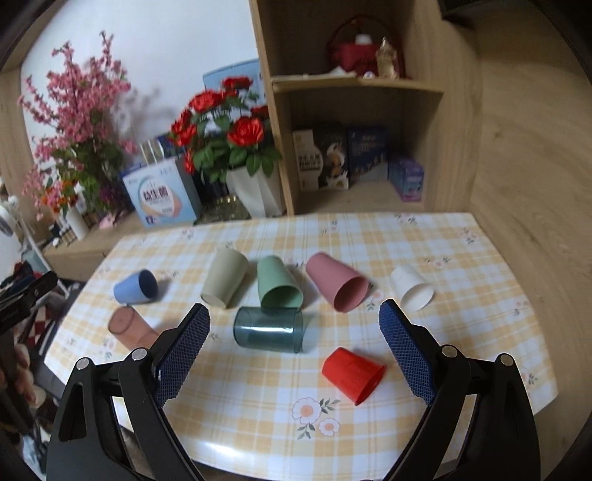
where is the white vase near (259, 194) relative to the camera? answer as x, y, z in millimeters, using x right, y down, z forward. (-89, -139, 612)
